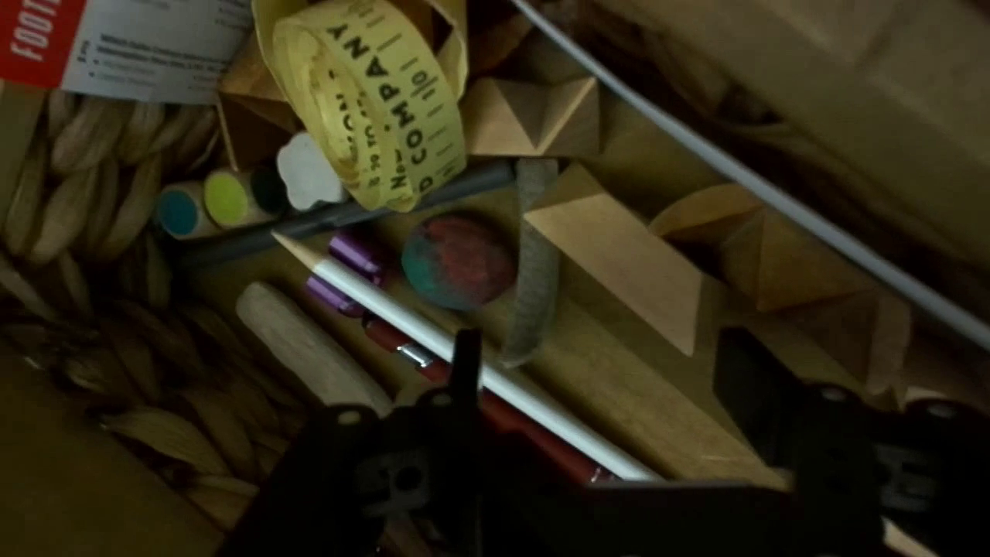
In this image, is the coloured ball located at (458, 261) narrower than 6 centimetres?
Yes
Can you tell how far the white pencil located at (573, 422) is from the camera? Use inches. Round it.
7 inches
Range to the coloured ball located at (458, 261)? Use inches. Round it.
7 inches
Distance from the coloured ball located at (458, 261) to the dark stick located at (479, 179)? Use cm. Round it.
3 centimetres
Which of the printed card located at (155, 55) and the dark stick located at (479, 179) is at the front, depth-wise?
The printed card
